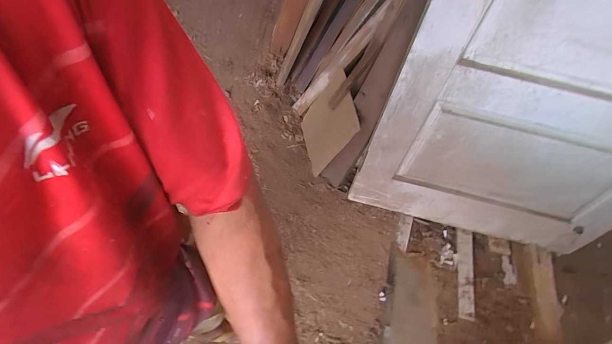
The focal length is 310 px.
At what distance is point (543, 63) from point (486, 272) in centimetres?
83.2

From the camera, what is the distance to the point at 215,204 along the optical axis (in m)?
0.271

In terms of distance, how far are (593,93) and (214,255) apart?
1052mm

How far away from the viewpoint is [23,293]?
0.599ft

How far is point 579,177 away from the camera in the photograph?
1014 millimetres

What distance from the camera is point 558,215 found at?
3.738 ft

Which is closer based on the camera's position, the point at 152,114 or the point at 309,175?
the point at 152,114

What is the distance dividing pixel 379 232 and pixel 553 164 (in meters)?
0.638

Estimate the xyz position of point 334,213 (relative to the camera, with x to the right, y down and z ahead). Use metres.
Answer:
(0.124, 0.179, 1.343)

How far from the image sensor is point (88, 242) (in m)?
0.198

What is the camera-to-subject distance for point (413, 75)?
35.30 inches

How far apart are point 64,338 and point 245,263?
14.1cm

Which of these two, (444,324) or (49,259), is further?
(444,324)

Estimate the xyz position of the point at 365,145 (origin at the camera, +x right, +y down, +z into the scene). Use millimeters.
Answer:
(222, -100, 1158)

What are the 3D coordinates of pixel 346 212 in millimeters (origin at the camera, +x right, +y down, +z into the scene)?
(177, 173, 1342)

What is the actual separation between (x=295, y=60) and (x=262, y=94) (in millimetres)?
257

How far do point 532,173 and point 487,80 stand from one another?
0.416 metres

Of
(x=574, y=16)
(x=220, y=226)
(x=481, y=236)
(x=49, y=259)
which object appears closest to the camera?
(x=49, y=259)

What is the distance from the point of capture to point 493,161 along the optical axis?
106.6cm

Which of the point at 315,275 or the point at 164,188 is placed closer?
the point at 164,188

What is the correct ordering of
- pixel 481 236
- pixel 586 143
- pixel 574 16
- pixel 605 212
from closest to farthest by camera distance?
pixel 574 16 < pixel 586 143 < pixel 605 212 < pixel 481 236

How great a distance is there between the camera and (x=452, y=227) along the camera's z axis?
1.326 metres

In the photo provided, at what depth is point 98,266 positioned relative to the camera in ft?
0.704
